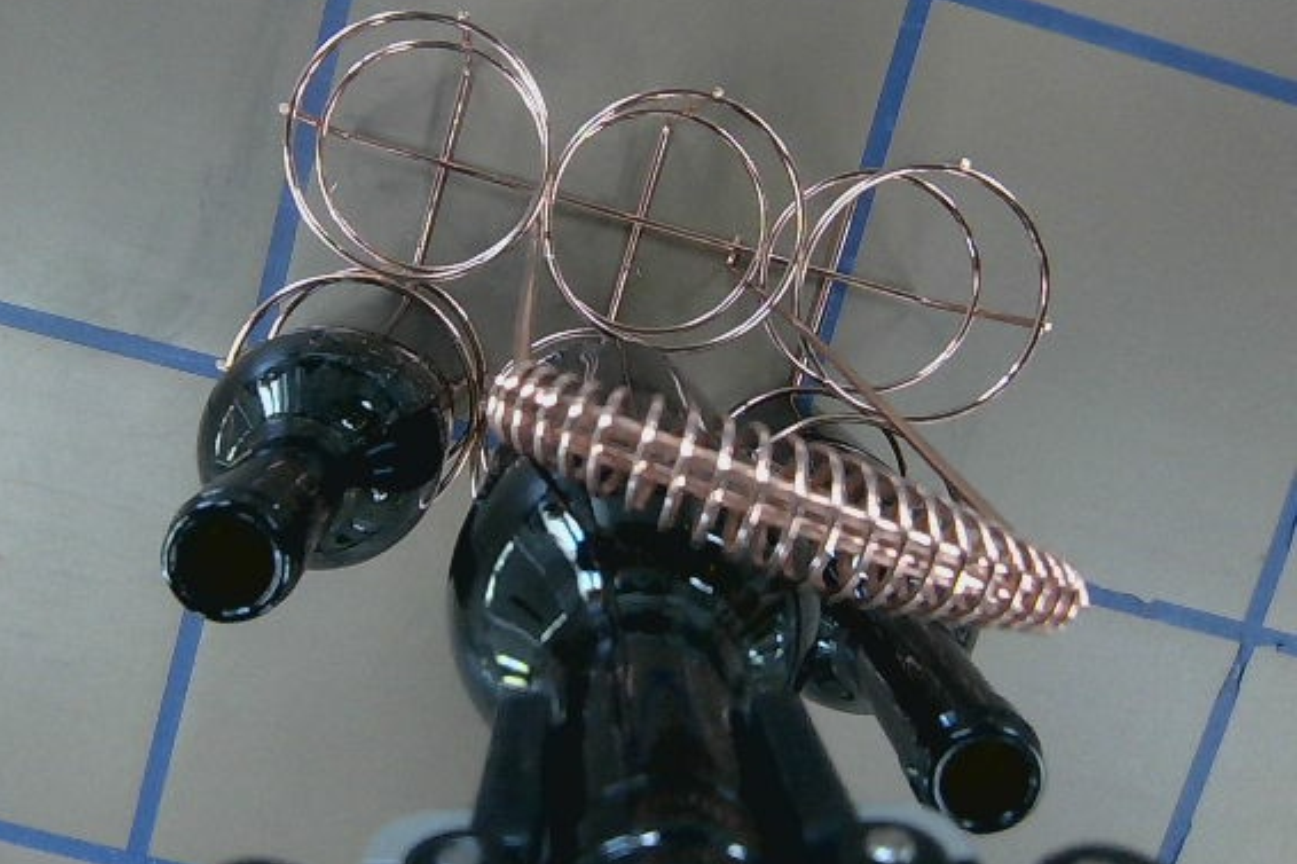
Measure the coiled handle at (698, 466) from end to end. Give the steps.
Physical size ~ 9.3 cm
Opposite edges: (495, 380), (1066, 623)
Size in the image = sqrt((1066 - 495)**2 + (623 - 380)**2) = 621 px
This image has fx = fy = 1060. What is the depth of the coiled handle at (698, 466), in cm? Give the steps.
Depth = focal length * physical size / size in the image = 1060 * 9.3 / 621 = 15.9 cm
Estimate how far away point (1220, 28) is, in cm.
45.4
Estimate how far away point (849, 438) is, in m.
0.466
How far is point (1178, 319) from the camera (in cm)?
47.2
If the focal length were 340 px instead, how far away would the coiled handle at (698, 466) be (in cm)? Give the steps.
Depth = focal length * physical size / size in the image = 340 * 9.3 / 621 = 5.1 cm
